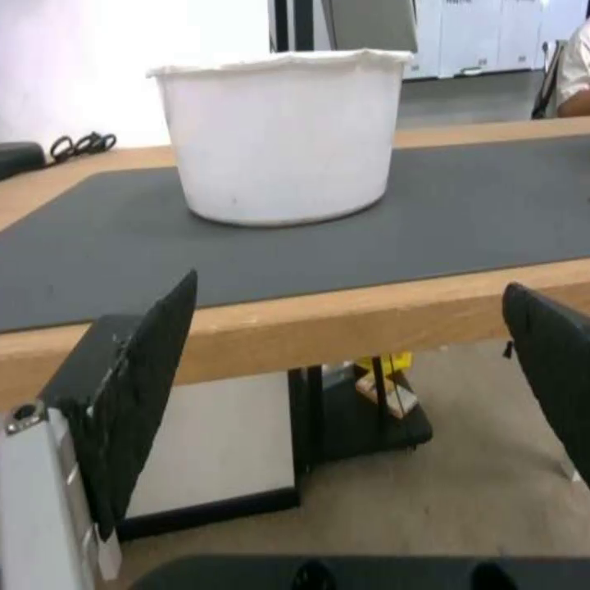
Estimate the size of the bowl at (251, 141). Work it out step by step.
Physical size ≈ 19.2 cm
Edge pixels: (172, 148), (394, 129)
Size in pixels = √((394 − 172)² + (148 − 129)²) = 223 px
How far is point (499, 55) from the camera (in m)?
2.751
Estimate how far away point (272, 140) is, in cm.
29.3
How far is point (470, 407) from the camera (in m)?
1.416
